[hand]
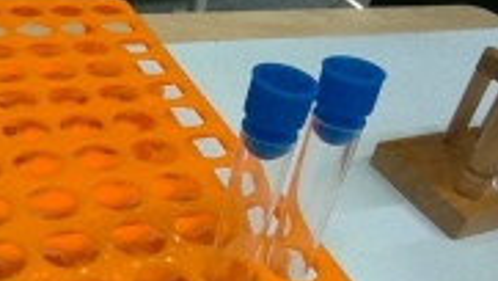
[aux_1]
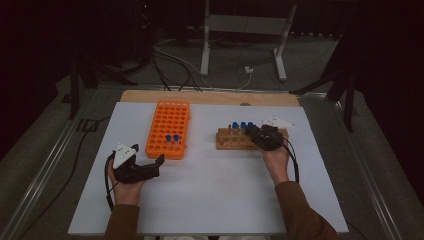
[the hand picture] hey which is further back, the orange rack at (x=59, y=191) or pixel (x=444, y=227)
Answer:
Pixel (x=444, y=227)
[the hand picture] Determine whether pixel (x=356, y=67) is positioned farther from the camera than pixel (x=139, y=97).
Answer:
No
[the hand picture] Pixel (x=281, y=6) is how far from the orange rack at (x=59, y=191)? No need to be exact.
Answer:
2.26m
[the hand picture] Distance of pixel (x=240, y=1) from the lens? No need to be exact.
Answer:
2.35m
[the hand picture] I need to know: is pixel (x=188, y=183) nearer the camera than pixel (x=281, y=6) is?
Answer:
Yes
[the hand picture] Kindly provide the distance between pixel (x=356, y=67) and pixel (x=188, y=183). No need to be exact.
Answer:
0.08m
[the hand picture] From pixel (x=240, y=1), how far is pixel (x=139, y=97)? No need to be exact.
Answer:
2.15m
